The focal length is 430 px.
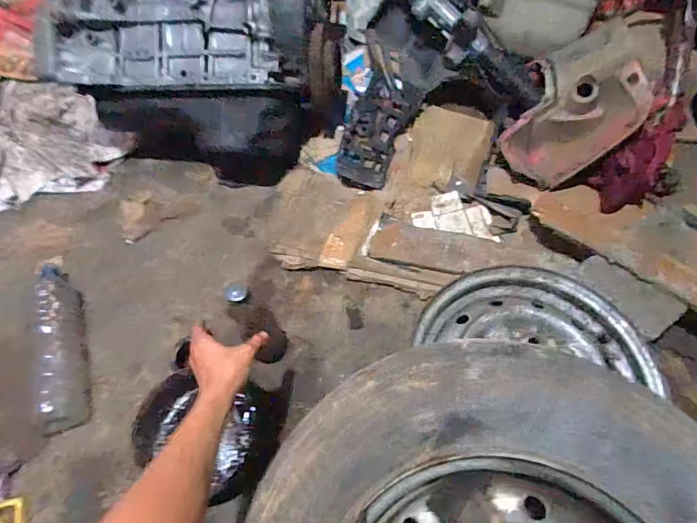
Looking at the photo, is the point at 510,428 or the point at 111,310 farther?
the point at 111,310

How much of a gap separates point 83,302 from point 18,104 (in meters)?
0.67

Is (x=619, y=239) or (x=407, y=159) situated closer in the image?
(x=619, y=239)

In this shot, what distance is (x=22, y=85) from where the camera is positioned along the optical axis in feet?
3.75

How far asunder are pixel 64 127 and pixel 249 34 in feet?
2.00

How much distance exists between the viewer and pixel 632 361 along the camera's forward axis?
638mm

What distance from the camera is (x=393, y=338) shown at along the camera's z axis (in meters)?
0.81

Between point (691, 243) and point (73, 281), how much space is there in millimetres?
1202

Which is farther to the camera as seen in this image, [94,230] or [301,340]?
[94,230]

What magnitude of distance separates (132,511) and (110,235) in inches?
30.01

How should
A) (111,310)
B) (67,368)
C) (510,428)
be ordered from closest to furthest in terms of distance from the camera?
1. (510,428)
2. (67,368)
3. (111,310)

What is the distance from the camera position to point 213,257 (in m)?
0.91

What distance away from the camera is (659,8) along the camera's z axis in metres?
0.90

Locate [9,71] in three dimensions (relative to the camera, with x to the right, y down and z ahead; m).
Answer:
(-0.926, -0.519, 1.164)

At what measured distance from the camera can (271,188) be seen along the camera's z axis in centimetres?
97.2

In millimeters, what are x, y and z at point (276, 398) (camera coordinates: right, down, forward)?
(-124, 236, 735)

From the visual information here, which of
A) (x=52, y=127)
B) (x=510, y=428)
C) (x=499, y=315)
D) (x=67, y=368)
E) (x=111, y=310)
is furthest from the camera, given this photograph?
(x=52, y=127)

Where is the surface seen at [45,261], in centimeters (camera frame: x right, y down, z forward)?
(-63.0, 0.1, 88.7)

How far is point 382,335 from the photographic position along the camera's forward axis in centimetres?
81.4

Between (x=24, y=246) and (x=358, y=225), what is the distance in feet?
2.39

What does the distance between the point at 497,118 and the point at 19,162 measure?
1.15 meters

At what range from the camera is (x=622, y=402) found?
0.39 meters

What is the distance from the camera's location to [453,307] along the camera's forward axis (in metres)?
0.72
